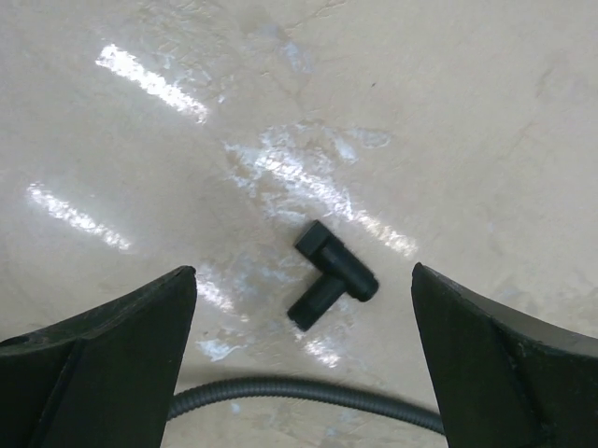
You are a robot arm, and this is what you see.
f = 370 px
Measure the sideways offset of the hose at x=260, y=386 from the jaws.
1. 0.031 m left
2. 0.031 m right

1. 0.031 m left

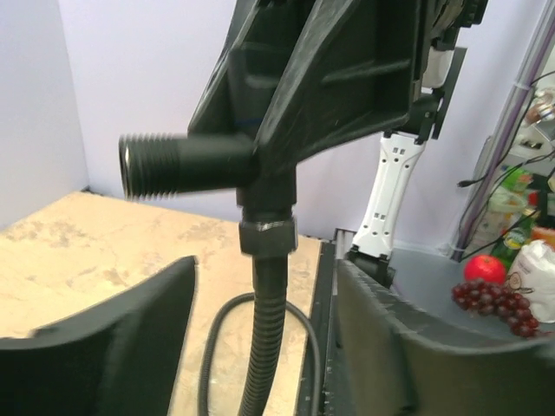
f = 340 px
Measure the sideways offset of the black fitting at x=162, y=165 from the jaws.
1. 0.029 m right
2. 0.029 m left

2. 0.029 m left

